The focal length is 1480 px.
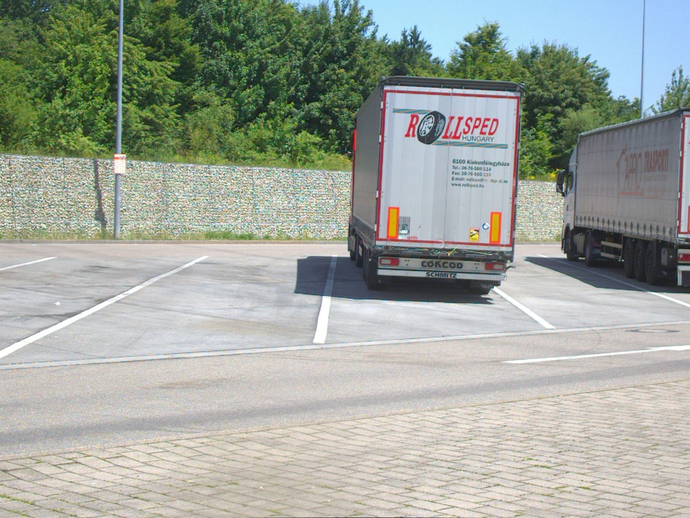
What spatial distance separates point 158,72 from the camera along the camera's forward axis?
5366 cm

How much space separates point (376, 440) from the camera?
9448 millimetres

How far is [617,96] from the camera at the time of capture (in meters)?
73.6

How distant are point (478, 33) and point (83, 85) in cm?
2468

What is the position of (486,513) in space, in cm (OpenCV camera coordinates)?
(69, 124, 725)

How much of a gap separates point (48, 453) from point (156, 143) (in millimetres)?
43231

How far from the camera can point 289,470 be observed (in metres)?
8.29

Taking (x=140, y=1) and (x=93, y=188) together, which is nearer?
(x=93, y=188)

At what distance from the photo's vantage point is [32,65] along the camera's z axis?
50916 millimetres

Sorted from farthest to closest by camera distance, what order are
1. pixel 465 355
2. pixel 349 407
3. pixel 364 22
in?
pixel 364 22 → pixel 465 355 → pixel 349 407

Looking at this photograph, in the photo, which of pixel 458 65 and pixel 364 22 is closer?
pixel 364 22

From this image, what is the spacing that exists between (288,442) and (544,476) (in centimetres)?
170

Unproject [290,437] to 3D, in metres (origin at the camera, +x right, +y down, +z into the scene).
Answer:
(-0.35, 1.14, 9.47)

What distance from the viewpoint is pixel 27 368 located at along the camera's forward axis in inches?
605

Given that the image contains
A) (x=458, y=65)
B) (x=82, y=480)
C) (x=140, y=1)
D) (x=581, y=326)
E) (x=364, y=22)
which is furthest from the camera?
(x=458, y=65)

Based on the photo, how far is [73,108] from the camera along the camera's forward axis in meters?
50.1

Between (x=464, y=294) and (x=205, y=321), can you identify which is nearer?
(x=205, y=321)

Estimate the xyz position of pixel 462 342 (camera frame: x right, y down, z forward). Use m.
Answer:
(1.55, 1.09, 19.50)

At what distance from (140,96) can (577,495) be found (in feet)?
152

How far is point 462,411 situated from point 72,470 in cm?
357

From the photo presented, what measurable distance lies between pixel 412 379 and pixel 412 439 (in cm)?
483

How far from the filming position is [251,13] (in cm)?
5790

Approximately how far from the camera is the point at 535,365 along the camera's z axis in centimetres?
1605
